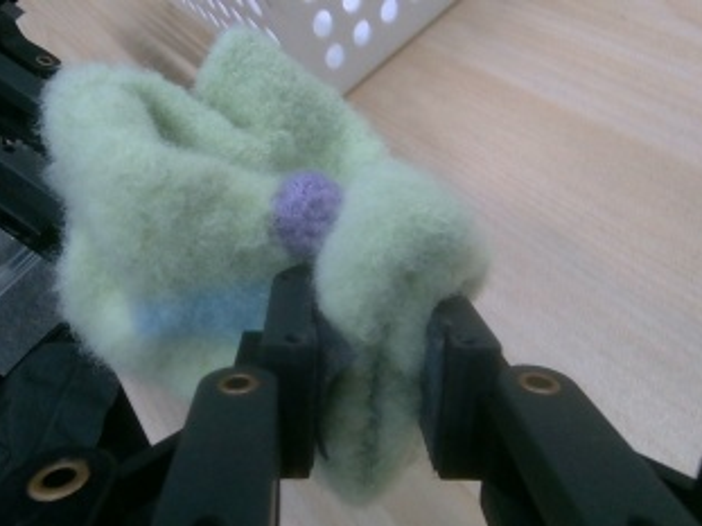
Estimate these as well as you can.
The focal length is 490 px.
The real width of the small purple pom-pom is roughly 0.4 in.
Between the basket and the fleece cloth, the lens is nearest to the fleece cloth.
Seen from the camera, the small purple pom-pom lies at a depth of 3.3 in.
